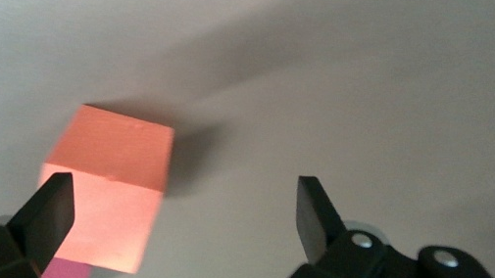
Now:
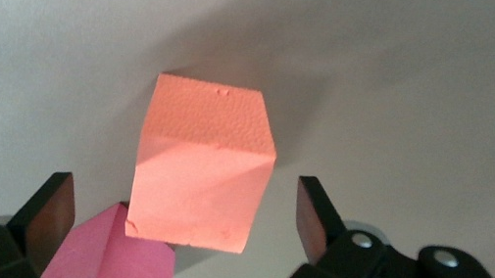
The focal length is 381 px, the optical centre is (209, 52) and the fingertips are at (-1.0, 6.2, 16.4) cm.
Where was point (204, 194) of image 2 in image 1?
[99, 219]
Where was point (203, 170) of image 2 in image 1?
[99, 199]
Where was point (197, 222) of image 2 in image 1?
[94, 243]
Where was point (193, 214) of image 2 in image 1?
[90, 236]
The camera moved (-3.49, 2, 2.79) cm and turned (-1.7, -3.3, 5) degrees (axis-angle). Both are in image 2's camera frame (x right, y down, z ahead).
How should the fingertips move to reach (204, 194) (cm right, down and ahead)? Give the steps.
Same point in image 1: (99, 219)
Lens distortion: small
Without the rotation = (99, 219) rotated by (1.7, 3.3, -5) degrees = (138, 211)
Parallax in x = 138 - 204 = -66 px
Pixels from centre = 138 - 209 = -71 px
Depth = (focal length * move right - pixels from centre * move ahead) / parallax = (381 * (-3.49) - (-71) * 2.79) / (-66) = (-1329.69 - (-198.09)) / (-66) = -1131.6 / (-66) = 17.1 cm
Right of the camera = (x - centre x) * depth / focal length = (204 - 209) * 17.1 / 381 = -0.2 cm
Down from the camera = (y - centre y) * depth / focal length = (194 - 52) * 17.1 / 381 = 6.4 cm
From the fingertips = (right, down, depth) - fingertips = (-0.2, 6.4, 17.1) - (-1.0, 6.2, 16.4) = (0.8, 0.2, 0.7) cm
Is that point where the fingertips would close? maybe
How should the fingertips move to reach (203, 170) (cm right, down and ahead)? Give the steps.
Same point in image 1: (99, 199)
Lens distortion: small
Without the rotation = (99, 199) rotated by (1.7, 3.3, -5) degrees = (136, 192)
Parallax in x = 136 - 203 = -67 px
Pixels from centre = 136 - 209 = -73 px
Depth = (focal length * move right - pixels from centre * move ahead) / parallax = (381 * (-3.49) - (-73) * 2.79) / (-67) = (-1329.69 - (-203.67)) / (-67) = -1126.02 / (-67) = 16.8 cm
Right of the camera = (x - centre x) * depth / focal length = (203 - 209) * 16.8 / 381 = -0.3 cm
Down from the camera = (y - centre y) * depth / focal length = (170 - 52) * 16.8 / 381 = 5.2 cm
From the fingertips = (right, down, depth) - fingertips = (-0.3, 5.2, 16.8) - (-1.0, 6.2, 16.4) = (0.7, -1.0, 0.4) cm
Is that point where the fingertips would close? maybe
